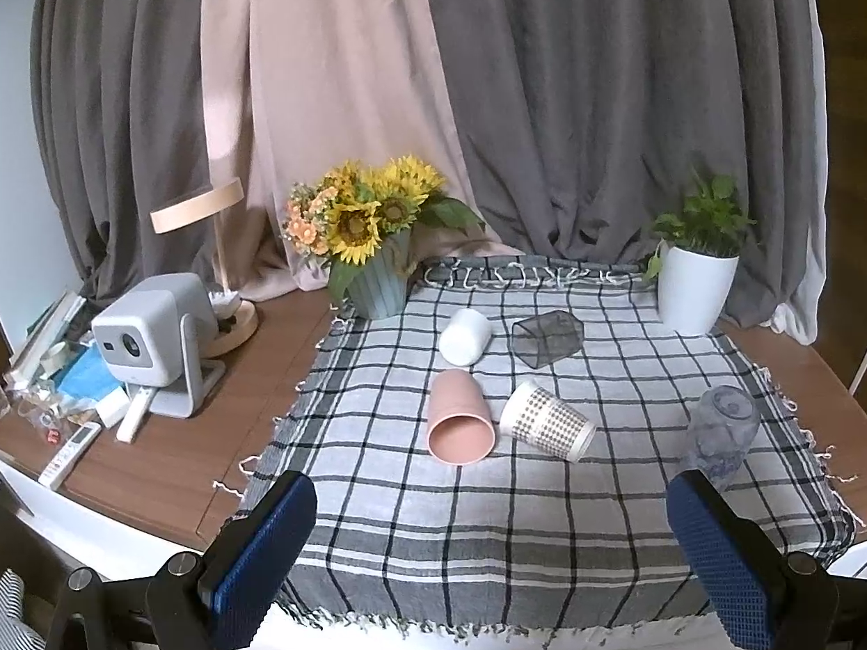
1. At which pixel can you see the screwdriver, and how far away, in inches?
This photo doesn't show any screwdriver.
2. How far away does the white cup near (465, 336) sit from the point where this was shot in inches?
It's 23.7 inches away.
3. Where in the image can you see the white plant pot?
(694, 291)
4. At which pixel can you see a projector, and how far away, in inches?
(147, 338), 16.9 inches
